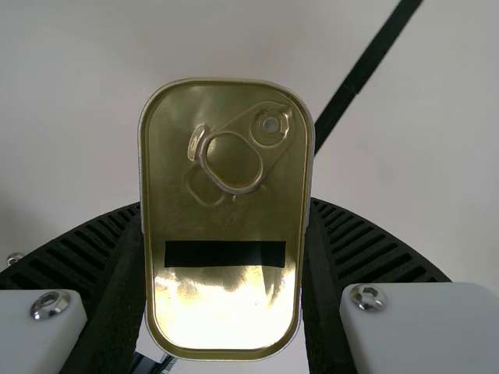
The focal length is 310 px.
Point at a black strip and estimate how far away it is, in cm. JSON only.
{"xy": [182, 253], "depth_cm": 10.0}
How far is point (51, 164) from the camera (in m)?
0.239
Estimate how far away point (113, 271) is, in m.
0.080
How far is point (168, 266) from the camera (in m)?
0.101
